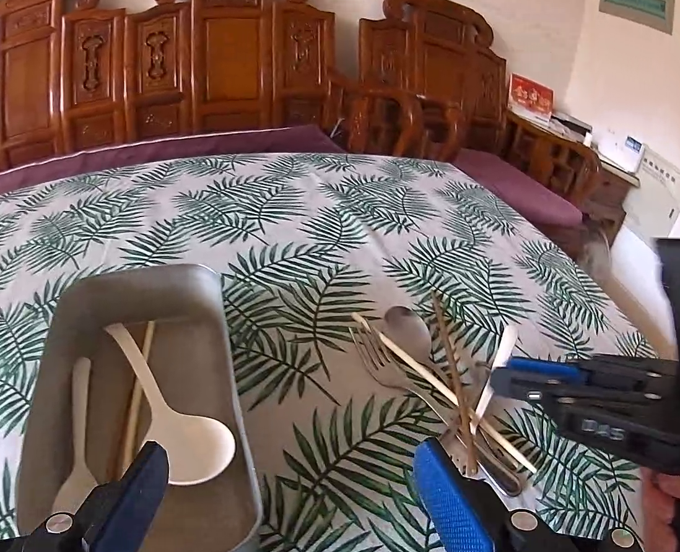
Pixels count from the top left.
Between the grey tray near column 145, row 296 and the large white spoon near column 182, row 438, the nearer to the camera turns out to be the large white spoon.
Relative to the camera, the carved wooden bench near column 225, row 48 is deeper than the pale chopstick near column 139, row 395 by 33.4 in.
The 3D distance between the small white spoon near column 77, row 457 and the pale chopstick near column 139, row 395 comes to 2.5 in.
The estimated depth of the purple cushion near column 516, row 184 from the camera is 46.0 in.
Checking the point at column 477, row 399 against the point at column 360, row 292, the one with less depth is the point at column 477, row 399.
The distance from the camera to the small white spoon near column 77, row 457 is 6.8 in.
